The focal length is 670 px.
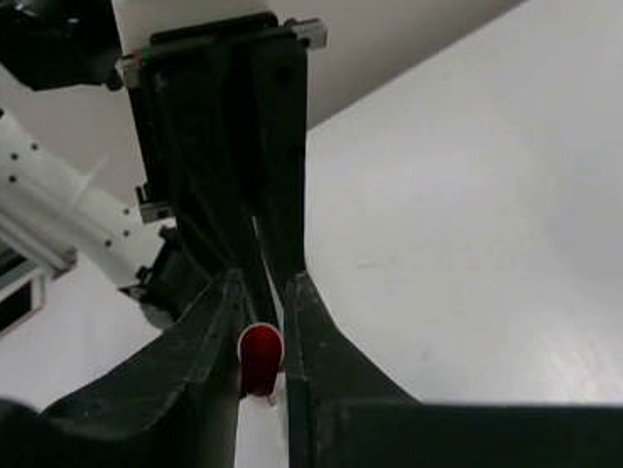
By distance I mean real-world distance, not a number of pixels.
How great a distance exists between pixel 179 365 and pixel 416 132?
720 millimetres

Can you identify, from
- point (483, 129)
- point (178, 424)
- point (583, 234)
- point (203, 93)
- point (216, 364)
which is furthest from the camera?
point (483, 129)

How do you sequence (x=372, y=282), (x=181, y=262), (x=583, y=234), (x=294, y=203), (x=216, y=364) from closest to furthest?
1. (x=216, y=364)
2. (x=294, y=203)
3. (x=583, y=234)
4. (x=181, y=262)
5. (x=372, y=282)

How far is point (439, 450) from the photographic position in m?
0.033

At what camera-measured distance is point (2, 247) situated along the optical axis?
1105mm

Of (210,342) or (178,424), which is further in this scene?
(210,342)

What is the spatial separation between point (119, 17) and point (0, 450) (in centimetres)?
21.9

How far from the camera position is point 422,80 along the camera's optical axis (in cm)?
83.3

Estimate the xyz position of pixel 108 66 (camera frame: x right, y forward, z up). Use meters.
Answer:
(-0.105, 0.336, 0.087)

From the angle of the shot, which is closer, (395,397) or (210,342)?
(395,397)

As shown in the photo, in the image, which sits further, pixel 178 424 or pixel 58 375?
pixel 58 375

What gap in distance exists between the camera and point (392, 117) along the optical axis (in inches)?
32.29

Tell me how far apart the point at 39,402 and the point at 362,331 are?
1.432ft

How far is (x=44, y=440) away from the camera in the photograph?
0.042m

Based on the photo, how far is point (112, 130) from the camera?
88.3cm

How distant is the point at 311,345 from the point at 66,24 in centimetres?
27.8

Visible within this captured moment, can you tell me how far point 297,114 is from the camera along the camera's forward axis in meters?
0.250

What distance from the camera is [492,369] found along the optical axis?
56.6 cm

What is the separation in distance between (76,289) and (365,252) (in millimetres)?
449

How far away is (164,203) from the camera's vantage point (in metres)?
0.294

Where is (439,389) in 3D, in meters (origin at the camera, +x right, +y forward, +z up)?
(0.110, 0.579, -0.133)

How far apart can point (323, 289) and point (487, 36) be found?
38.6 centimetres

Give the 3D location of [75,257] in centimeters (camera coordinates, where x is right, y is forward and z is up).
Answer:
(-34.9, 97.0, -3.5)
